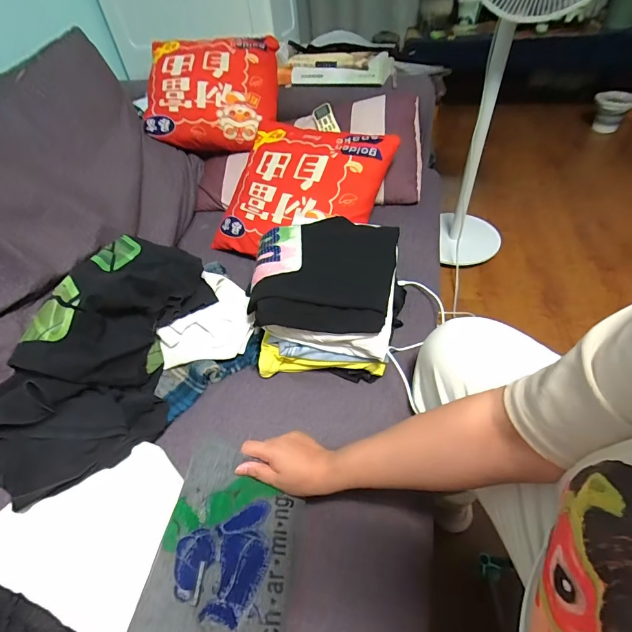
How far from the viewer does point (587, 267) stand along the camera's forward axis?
131.3cm

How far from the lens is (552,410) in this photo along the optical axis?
31.7 cm

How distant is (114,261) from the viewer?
64.5 centimetres

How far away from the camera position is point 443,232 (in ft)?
4.74

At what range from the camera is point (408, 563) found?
482 mm

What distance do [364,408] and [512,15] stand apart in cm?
92.6

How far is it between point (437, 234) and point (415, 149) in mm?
207

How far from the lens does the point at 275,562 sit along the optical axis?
455 millimetres

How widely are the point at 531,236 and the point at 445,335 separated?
3.800ft

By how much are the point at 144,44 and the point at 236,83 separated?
60.2 centimetres

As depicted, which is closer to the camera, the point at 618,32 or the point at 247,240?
the point at 247,240

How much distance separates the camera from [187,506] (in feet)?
1.54

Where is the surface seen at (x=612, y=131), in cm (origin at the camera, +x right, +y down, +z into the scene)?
(152.5, -95.1, 190.3)

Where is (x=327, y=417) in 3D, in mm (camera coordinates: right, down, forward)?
(18, 166, 603)

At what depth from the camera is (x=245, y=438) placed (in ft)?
1.95

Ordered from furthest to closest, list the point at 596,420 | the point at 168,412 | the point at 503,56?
the point at 503,56, the point at 168,412, the point at 596,420

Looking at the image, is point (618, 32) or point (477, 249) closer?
point (477, 249)

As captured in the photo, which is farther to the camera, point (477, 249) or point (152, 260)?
point (477, 249)

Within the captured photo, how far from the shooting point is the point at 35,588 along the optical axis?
0.45 meters

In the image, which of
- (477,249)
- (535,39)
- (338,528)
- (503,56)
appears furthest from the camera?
(535,39)

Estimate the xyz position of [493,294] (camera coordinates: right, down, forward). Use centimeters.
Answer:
(59.6, -7.1, 123.9)

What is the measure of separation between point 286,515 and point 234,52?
102.5cm

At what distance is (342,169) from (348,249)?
0.24m
